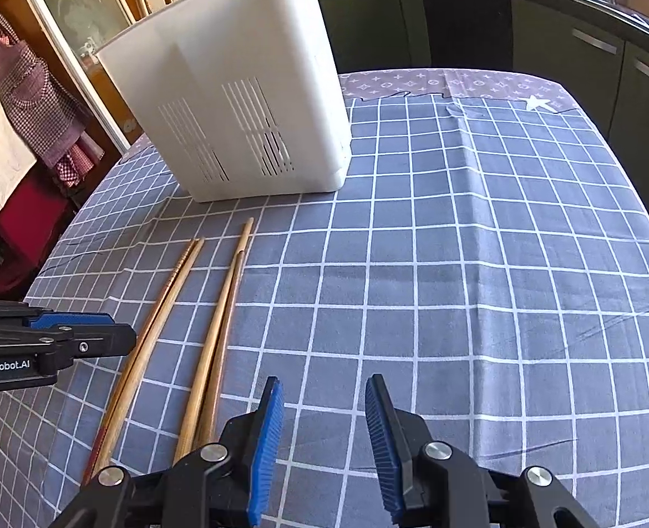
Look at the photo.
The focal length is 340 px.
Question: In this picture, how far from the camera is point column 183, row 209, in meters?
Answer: Roughly 0.277 meters from the viewpoint.

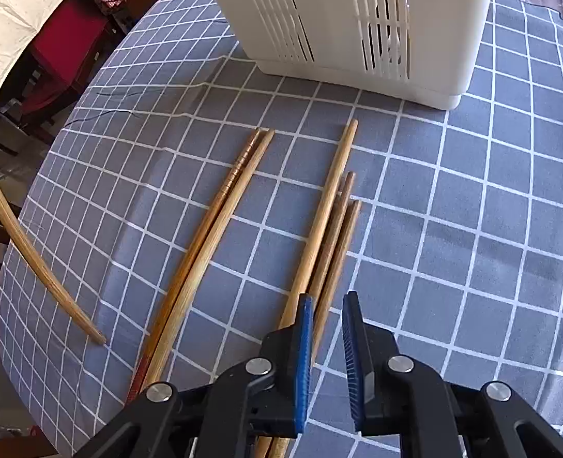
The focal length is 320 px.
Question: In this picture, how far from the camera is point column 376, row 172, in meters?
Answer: Roughly 0.153 meters from the viewpoint.

